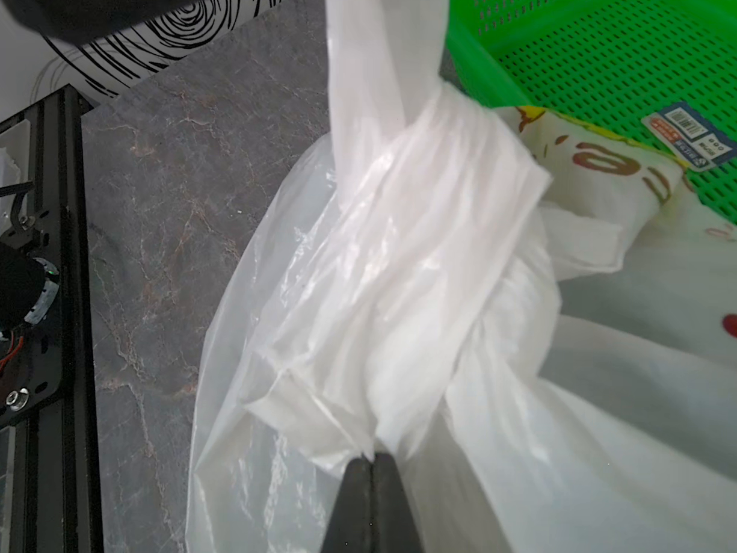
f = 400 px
| the spot at column 141, row 144 z-depth | 0.431 m. |
| d(the spot at column 41, row 546, the spot at column 53, row 370) | 0.110 m. |
| estimated depth of the spot at column 631, row 57 | 0.308 m. |
| Distance (the spot at column 244, row 180, the spot at column 631, row 57) | 0.340 m. |
| real distance the spot at column 79, row 215 to the spot at column 141, row 144 | 0.093 m. |
